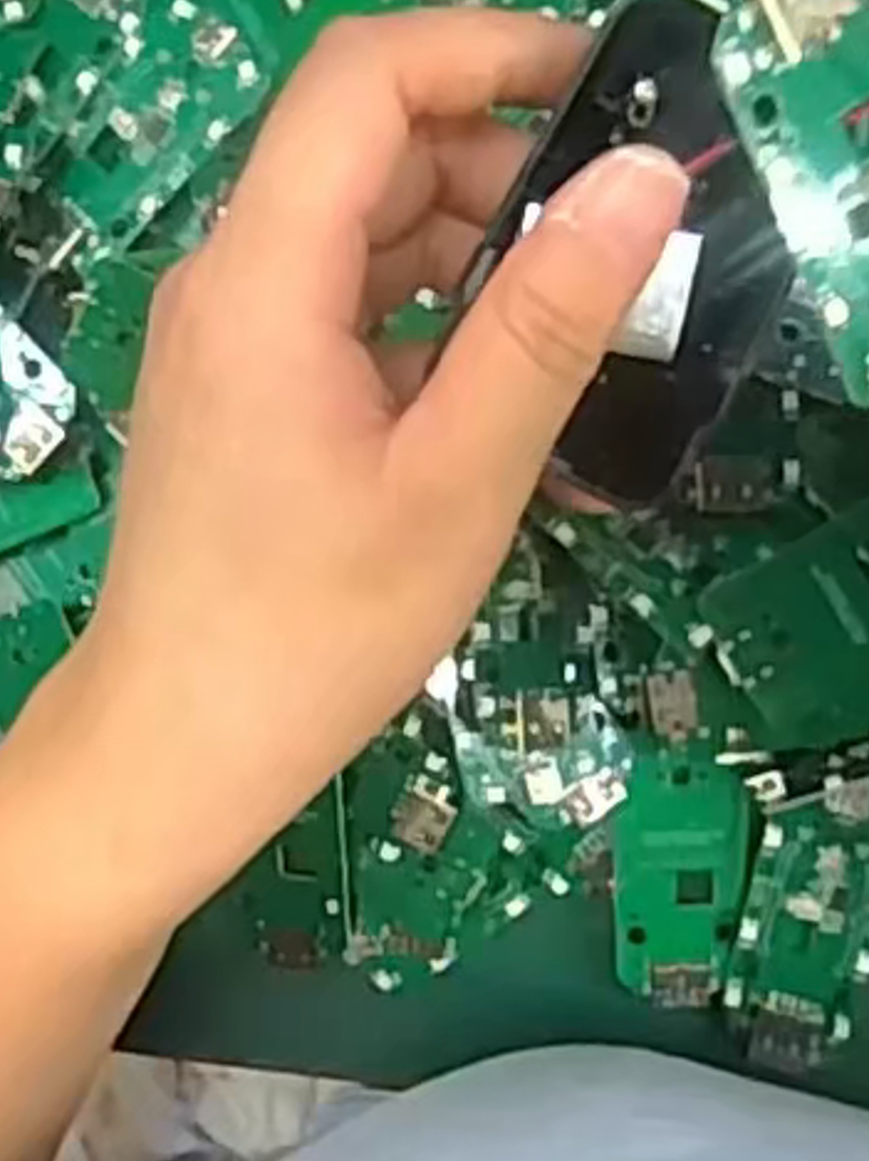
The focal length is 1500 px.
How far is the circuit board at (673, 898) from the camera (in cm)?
33.9
